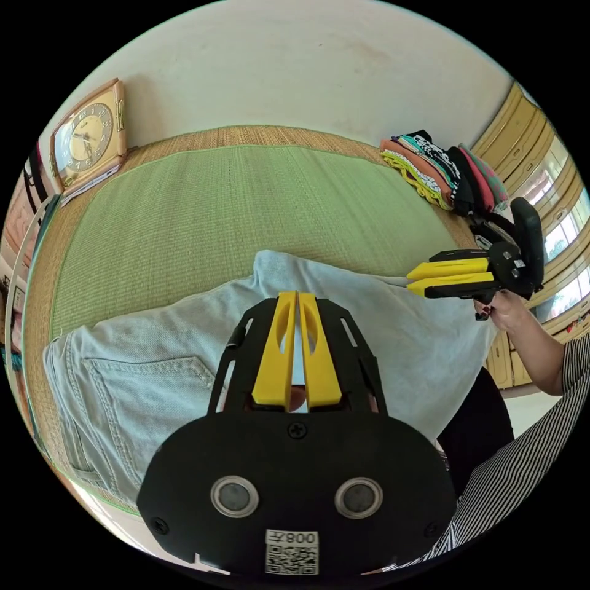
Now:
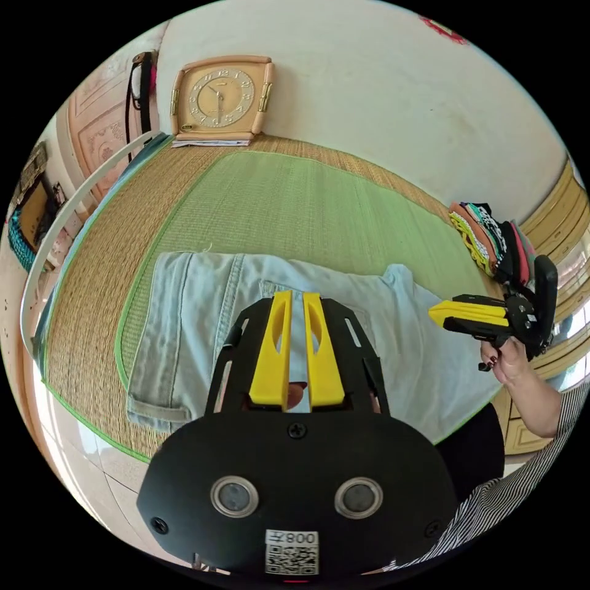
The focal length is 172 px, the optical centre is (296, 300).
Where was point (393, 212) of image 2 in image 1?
[283, 172]
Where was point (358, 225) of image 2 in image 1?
[218, 211]
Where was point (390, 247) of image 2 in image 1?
[270, 222]
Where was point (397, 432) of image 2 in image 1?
on the gripper
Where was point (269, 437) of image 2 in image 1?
on the gripper
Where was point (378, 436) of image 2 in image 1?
on the gripper
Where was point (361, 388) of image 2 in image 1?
on the gripper
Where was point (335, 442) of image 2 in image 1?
on the gripper
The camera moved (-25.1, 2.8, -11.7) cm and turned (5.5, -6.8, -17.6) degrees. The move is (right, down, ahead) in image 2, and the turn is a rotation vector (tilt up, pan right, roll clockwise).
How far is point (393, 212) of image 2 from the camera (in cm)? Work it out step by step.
Match in image 1: (283, 172)
Lens distortion: too large to triangulate
Depth ≈ 54.7 cm
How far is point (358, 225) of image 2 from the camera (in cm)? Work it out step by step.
Match in image 1: (218, 211)
Lens distortion: too large to triangulate
Depth ≈ 46.5 cm
